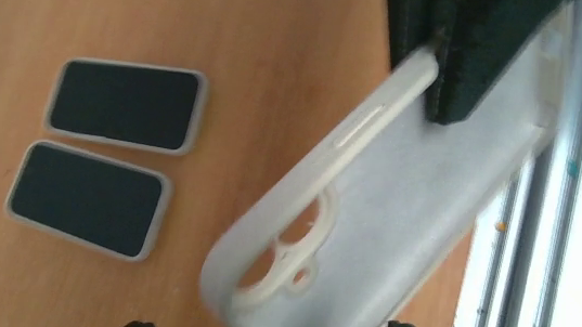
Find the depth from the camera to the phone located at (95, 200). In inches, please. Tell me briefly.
14.1 in or so.
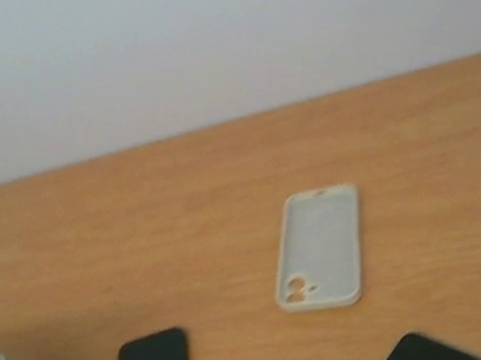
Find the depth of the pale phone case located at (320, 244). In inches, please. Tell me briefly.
20.3 in or so.
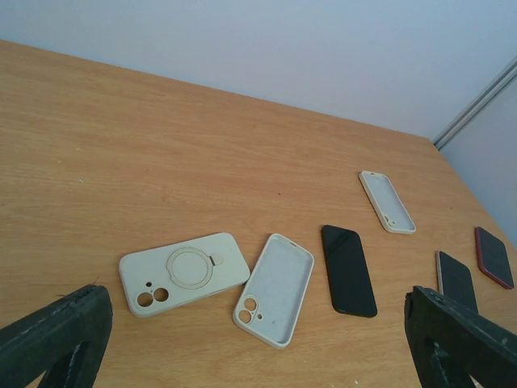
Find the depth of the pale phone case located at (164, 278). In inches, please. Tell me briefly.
14.2 in or so.
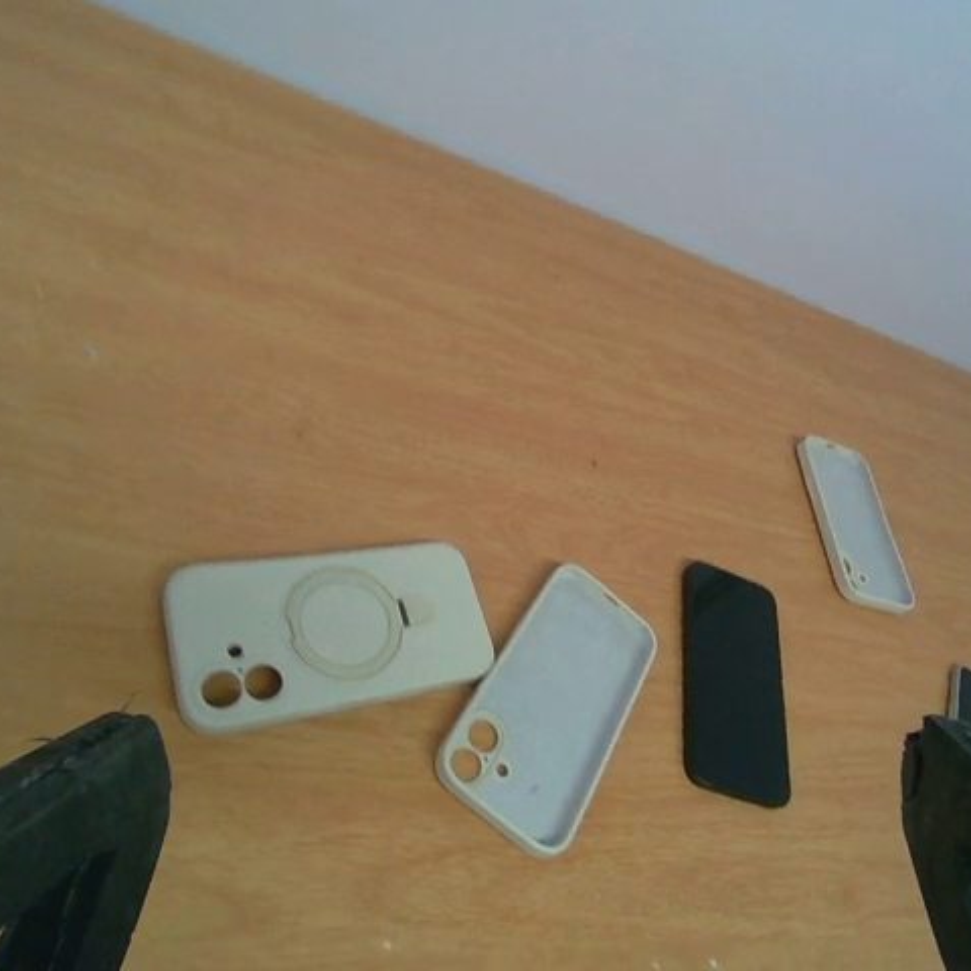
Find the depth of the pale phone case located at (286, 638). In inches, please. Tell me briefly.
14.0 in or so.
